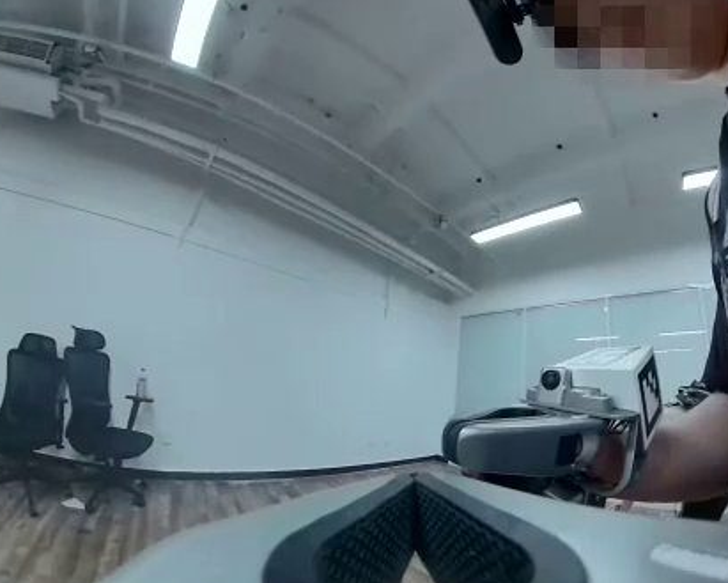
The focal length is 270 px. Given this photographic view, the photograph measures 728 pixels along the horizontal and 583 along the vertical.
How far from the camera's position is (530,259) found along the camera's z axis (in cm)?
337.5

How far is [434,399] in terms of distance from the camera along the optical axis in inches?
143.33

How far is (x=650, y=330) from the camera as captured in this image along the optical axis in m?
1.835

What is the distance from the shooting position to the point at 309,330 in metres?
2.870

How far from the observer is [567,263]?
9.511 feet

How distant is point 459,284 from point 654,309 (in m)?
2.504

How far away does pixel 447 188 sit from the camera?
3381 mm

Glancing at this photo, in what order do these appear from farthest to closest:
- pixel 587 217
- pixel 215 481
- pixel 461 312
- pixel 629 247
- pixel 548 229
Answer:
pixel 461 312 > pixel 548 229 > pixel 587 217 > pixel 629 247 > pixel 215 481

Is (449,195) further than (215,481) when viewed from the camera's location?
Yes

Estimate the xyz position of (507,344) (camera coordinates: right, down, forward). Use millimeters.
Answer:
(1946, 678, 3240)

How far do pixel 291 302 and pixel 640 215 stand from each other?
4.249 meters

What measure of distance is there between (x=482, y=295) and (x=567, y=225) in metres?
1.594

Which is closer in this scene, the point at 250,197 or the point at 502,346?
the point at 250,197

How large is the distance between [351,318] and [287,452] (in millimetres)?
1670

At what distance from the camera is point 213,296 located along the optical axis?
94.76 inches

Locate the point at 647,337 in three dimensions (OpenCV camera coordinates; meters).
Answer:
(2.944, 0.335, 1.846)

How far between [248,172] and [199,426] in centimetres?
226.4

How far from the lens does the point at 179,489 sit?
1602 millimetres

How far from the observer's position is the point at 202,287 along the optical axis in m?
2.371

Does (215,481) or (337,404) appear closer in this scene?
(215,481)

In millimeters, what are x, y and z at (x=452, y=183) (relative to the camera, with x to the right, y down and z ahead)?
(1090, -1422, 3282)

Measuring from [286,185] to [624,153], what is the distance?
3.203m

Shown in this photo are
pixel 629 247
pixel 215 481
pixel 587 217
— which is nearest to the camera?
pixel 215 481
